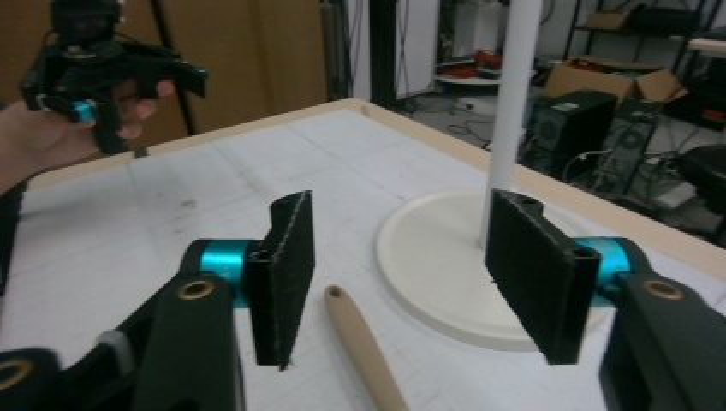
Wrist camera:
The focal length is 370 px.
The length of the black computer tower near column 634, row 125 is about 40.3 cm.
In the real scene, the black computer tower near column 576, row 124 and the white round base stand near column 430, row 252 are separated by 146.6 cm, point to point.
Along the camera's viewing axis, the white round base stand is 33.2 cm out.
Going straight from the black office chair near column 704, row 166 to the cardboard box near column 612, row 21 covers 202.4 cm.
